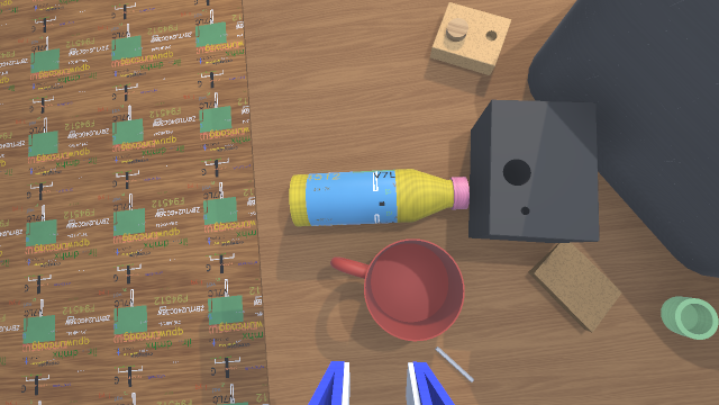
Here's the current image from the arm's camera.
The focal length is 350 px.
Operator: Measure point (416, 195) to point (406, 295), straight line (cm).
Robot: About 10.0 centimeters
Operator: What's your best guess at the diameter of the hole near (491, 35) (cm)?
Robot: About 1.1 centimeters
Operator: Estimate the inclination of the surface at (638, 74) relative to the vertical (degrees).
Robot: About 0 degrees
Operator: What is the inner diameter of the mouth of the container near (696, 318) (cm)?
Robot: About 2.6 centimeters
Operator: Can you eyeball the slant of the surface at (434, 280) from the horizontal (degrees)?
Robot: About 0 degrees
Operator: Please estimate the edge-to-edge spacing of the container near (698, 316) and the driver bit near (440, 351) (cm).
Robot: About 17.9 centimeters
